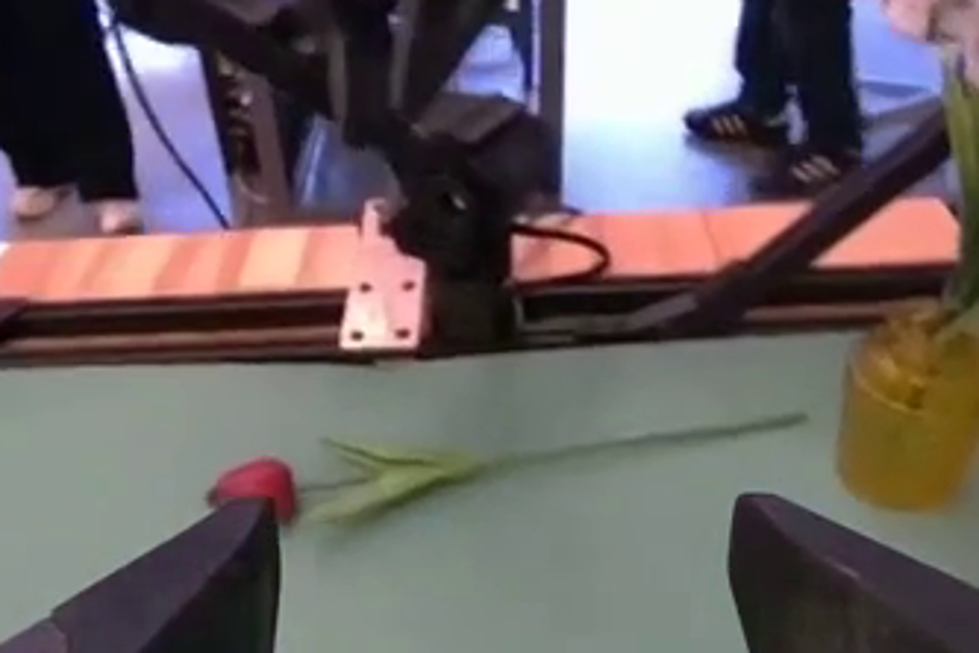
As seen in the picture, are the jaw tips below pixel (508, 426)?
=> yes
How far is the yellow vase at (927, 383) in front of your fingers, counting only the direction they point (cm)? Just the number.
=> 33.2
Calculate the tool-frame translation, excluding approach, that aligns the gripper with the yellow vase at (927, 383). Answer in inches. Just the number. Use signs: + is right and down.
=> (+9.2, +4.1)
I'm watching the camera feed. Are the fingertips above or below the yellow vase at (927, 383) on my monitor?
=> below
